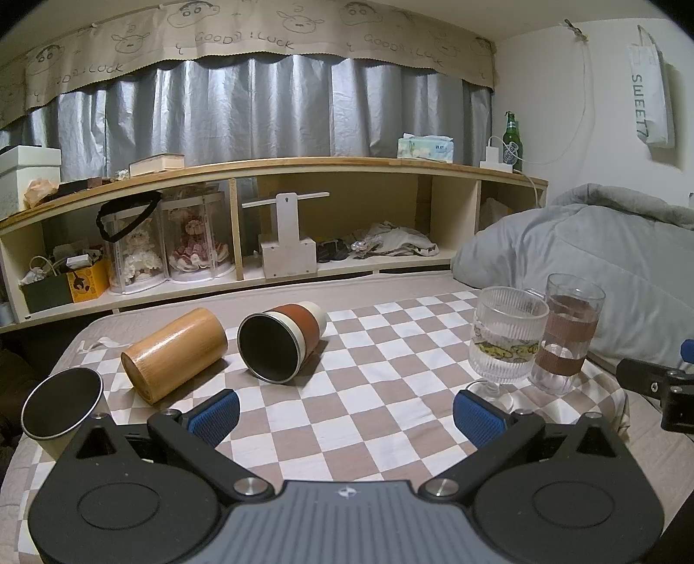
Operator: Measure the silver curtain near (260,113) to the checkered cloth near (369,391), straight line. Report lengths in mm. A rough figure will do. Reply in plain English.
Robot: Roughly 945 mm.
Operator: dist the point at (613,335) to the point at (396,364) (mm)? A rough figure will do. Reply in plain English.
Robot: Roughly 450 mm.
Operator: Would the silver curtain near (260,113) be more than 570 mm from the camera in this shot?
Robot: Yes
